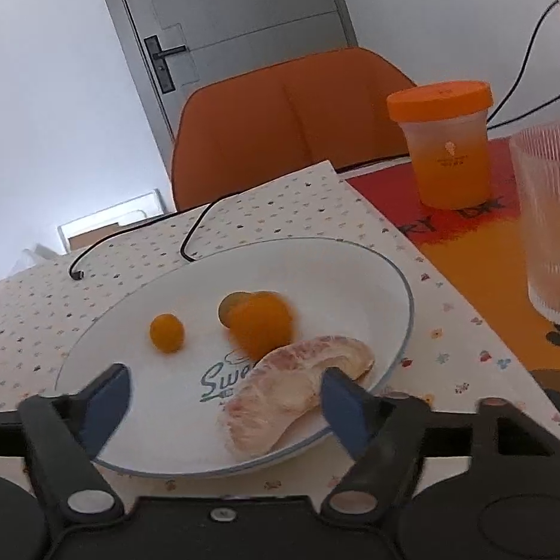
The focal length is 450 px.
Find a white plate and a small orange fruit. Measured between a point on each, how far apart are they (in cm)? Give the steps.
White plate: pixel (329, 260), depth ≈ 28.6 cm
Small orange fruit: pixel (167, 332), depth ≈ 28.5 cm
Offset across the image ≈ 11.5 cm
Depth offset = 28.6 - 28.5 = 0.1 cm
Distance = sqrt(offset across the image^2 + depth offset^2) = sqrt(11.5^2 + 0.1^2) = 11.5 cm
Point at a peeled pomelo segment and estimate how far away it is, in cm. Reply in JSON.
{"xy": [294, 392], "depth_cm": 20.2}
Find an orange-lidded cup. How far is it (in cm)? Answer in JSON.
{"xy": [444, 140], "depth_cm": 33.9}
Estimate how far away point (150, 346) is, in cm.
29.6
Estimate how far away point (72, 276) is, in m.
0.514
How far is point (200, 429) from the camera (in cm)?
22.3
